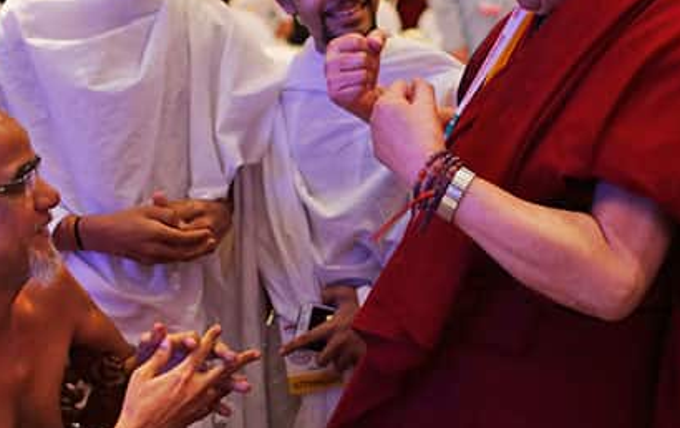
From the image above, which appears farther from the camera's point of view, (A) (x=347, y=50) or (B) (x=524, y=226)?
(A) (x=347, y=50)

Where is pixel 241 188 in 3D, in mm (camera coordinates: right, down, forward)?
(-203, -53, 2530)

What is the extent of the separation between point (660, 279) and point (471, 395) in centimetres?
32

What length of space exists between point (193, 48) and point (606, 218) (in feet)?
3.71

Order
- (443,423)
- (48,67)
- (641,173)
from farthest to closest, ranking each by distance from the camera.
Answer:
(48,67), (443,423), (641,173)

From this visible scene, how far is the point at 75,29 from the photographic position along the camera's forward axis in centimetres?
238

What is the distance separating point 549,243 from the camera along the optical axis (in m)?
1.56

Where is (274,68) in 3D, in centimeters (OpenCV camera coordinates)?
(-13, -30, 250)

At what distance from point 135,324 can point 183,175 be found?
1.02 ft

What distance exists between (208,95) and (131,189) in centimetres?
24

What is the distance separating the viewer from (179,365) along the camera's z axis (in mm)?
1799

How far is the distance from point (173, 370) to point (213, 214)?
0.65 m

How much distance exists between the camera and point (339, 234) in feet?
7.87

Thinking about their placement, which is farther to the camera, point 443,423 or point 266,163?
point 266,163

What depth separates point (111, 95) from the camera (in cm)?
235

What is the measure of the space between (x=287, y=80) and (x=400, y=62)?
0.76 feet

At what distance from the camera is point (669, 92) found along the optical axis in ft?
5.29

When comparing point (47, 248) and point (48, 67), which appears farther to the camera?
point (48, 67)

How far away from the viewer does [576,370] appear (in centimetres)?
176

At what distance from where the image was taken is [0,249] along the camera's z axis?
1.75 m

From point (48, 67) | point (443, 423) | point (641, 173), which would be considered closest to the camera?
point (641, 173)

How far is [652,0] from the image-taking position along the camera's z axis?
169cm

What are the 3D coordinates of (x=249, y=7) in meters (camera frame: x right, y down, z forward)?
(-0.45, -1.03, 6.11)
